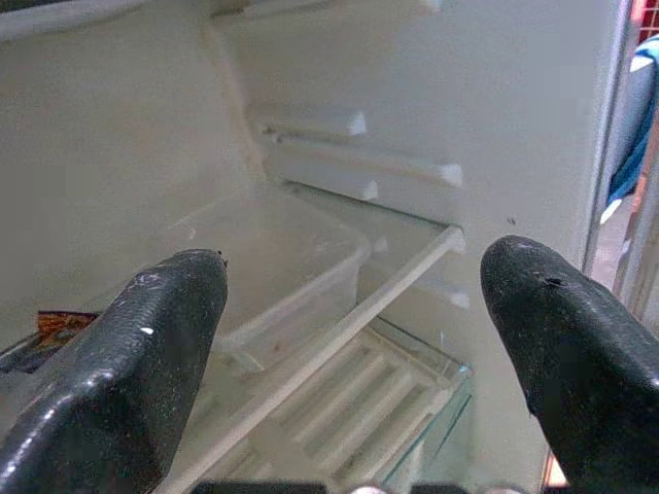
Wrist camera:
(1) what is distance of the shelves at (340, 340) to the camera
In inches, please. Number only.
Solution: 10.4
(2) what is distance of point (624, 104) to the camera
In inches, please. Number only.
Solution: 8.1
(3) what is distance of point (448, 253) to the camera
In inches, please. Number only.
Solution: 13.7
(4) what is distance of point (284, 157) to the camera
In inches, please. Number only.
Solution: 17.0
